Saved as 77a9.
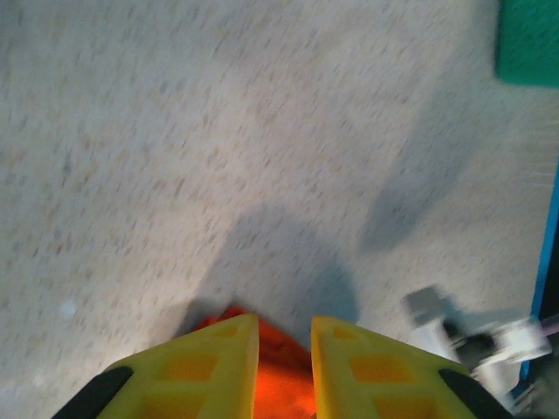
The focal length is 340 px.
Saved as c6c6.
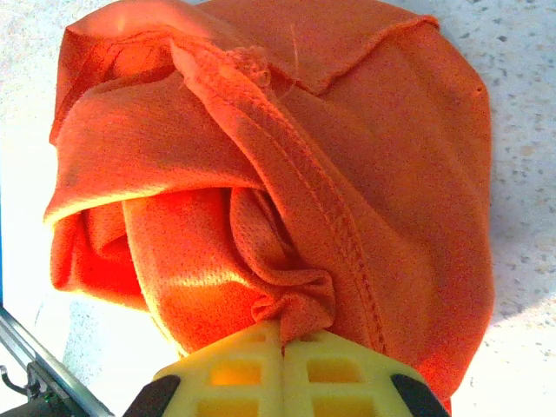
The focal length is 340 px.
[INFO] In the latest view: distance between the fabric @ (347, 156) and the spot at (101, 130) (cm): 8.2
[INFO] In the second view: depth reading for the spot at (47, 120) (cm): 41.2
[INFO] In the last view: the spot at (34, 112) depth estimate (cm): 43.7
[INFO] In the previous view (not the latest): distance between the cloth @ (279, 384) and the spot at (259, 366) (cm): 2.3
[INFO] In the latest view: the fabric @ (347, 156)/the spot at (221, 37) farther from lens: fabric @ (347, 156)
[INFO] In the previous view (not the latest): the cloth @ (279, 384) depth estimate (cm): 22.6
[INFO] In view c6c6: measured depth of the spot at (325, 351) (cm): 7.2
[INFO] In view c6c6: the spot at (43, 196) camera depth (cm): 43.3
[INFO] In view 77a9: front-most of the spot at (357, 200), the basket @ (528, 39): spot at (357, 200)
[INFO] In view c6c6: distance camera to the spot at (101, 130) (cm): 10.0
